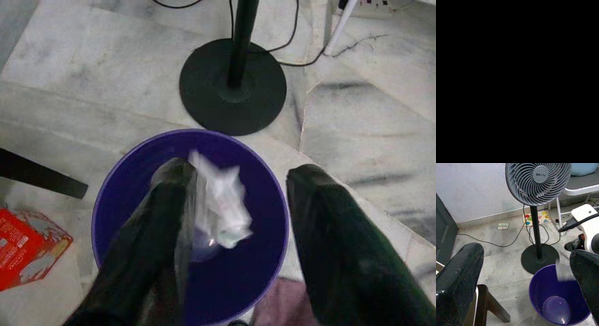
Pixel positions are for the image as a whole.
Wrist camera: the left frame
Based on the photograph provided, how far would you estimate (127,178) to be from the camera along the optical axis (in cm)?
40.6

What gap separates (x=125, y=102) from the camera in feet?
2.38

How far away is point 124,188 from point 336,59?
0.70 metres

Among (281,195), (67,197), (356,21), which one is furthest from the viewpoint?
(356,21)

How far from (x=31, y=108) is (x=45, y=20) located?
26.4cm

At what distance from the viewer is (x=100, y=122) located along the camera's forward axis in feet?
2.33

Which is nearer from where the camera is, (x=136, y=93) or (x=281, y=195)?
(x=281, y=195)

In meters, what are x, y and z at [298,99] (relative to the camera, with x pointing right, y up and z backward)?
(0.222, 0.168, -0.754)

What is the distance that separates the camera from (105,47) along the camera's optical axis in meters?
0.76

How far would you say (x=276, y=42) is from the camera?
789 millimetres

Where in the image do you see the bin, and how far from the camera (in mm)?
(269, 245), 423 mm

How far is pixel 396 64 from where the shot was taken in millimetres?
810

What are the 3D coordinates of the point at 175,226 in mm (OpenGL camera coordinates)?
(-9, -15, -63)

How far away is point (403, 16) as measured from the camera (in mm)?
849

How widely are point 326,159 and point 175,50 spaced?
19.89 inches

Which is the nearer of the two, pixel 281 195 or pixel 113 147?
pixel 281 195

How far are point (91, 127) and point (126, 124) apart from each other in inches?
3.42

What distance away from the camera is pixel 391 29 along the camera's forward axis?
0.83m
